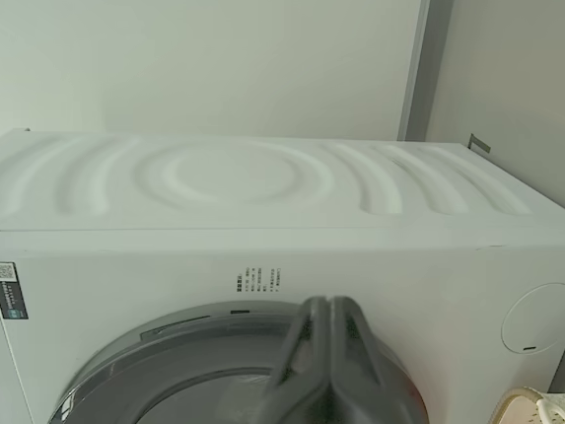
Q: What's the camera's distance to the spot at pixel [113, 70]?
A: About 997 millimetres
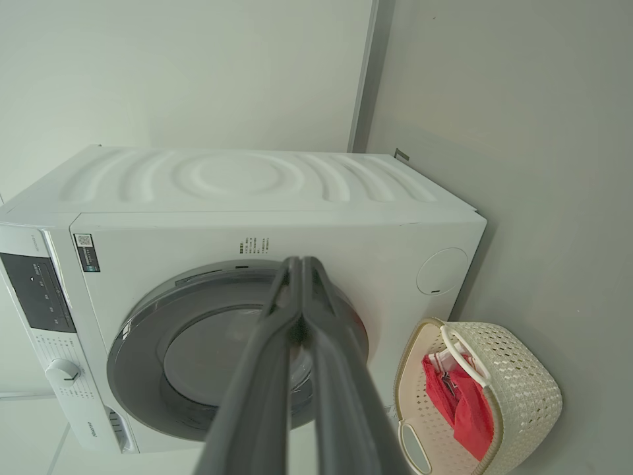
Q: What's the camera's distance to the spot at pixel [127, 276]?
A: About 449 millimetres
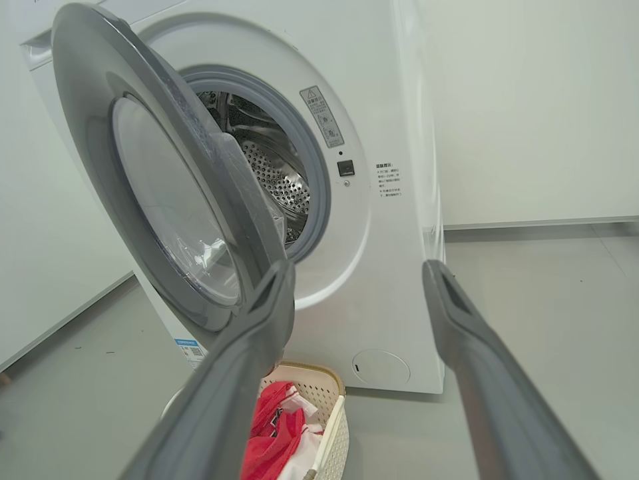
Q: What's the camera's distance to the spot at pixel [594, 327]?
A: About 673 millimetres
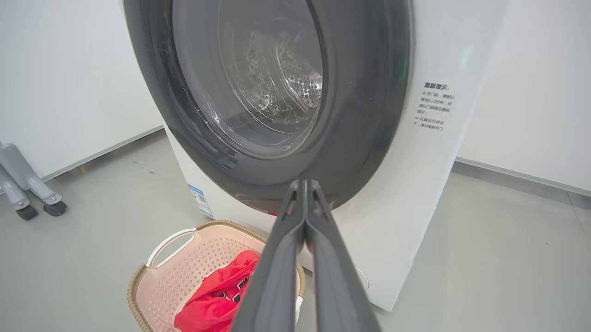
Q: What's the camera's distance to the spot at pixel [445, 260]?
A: About 576 millimetres
